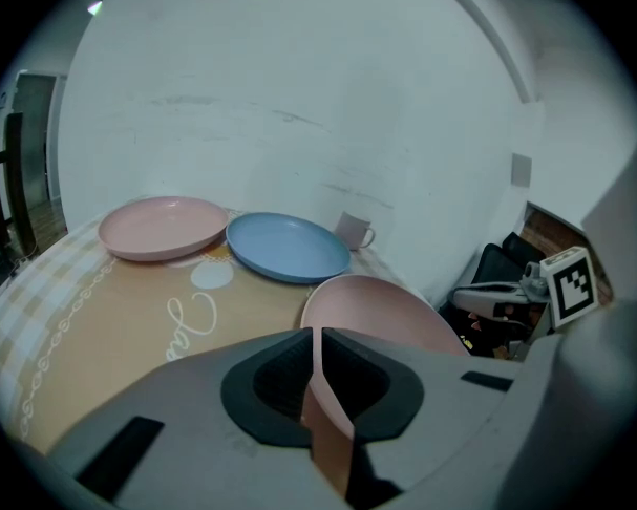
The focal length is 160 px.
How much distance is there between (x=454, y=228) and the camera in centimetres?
68.9

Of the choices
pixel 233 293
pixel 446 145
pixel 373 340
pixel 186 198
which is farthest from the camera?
pixel 446 145

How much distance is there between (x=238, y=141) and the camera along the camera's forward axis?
0.33 metres

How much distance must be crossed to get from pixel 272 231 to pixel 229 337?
0.840 ft

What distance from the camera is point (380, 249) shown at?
62.4 cm

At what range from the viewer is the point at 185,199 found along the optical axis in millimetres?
305

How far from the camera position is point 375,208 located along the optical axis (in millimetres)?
524

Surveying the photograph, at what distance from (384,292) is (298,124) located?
448 millimetres

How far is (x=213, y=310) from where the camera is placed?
158 millimetres

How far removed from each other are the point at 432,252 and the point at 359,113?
730 millimetres

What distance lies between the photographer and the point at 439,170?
494 mm

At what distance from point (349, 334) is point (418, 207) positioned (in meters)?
0.65

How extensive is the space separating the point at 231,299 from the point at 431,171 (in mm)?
733

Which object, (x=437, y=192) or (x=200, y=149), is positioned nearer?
(x=200, y=149)

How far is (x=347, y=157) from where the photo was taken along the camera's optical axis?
0.42 meters

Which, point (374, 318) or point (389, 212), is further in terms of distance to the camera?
point (389, 212)

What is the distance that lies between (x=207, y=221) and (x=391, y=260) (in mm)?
699

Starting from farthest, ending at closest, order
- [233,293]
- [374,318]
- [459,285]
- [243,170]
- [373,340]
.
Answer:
[459,285]
[243,170]
[374,318]
[233,293]
[373,340]

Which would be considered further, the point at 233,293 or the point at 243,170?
the point at 243,170

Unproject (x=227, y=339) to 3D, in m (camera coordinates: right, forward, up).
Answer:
(-0.093, 0.137, -0.087)

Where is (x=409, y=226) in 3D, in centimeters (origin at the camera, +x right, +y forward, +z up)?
(38.0, 60.1, 12.0)

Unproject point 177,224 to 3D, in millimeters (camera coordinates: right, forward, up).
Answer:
(-299, 268, 65)

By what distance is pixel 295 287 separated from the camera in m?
0.24
